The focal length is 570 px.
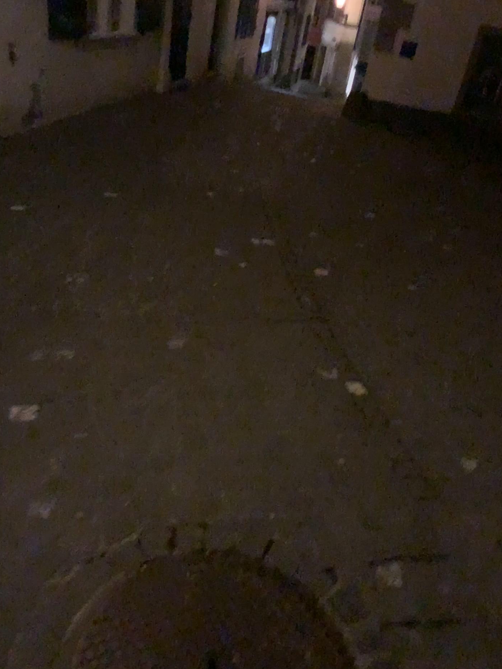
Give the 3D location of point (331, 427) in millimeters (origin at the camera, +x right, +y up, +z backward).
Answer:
(341, -397, -2435)

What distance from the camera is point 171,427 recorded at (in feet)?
7.42

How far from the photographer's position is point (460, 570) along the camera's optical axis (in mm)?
1825

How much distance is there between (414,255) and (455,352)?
1582 mm

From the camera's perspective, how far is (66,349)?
268 cm

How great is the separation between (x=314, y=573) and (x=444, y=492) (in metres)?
0.72

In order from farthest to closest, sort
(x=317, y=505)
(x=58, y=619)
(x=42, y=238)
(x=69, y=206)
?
1. (x=69, y=206)
2. (x=42, y=238)
3. (x=317, y=505)
4. (x=58, y=619)

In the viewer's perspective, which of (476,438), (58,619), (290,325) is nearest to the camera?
(58,619)

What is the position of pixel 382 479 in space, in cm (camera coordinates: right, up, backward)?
(50, -55, -219)

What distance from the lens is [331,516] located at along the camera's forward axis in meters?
1.96

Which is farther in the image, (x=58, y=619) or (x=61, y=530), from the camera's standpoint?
(x=61, y=530)

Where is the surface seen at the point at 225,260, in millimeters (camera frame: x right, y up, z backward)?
(-176, 517, -3991)

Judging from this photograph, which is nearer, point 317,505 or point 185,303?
point 317,505

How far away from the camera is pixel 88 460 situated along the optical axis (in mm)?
2021

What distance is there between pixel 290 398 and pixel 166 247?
1852mm

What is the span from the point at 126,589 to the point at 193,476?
525 mm

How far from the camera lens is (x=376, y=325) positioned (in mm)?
3418

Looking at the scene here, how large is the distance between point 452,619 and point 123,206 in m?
3.79

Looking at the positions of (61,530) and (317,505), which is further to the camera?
(317,505)

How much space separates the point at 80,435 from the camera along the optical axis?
2.14m

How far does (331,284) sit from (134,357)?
5.53ft

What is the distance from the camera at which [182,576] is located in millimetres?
1636

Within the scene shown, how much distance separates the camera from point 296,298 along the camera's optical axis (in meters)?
3.63
